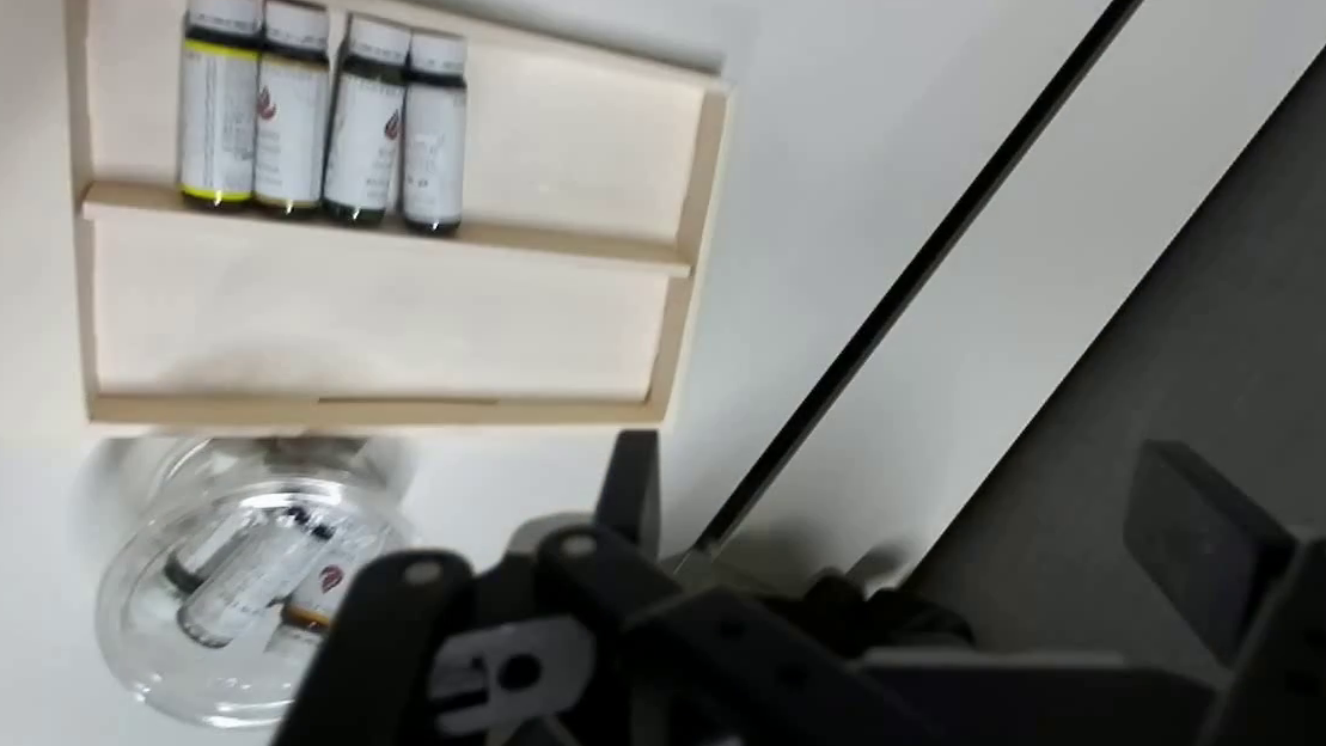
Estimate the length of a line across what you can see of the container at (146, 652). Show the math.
True size ≈ 12.5 cm
Edges: (253, 436), (253, 727)
Apparent size = 727 - 436 = 291 px
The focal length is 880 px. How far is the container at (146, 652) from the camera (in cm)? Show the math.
Depth = focal length · true size / apparent size = 880 · 12.5 / 291 = 37.8 cm
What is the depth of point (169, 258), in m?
0.347
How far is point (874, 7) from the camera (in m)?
0.442
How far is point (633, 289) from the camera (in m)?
0.439
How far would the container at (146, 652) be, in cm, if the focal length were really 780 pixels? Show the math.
Depth = focal length · true size / apparent size = 780 · 12.5 / 291 = 33.5 cm
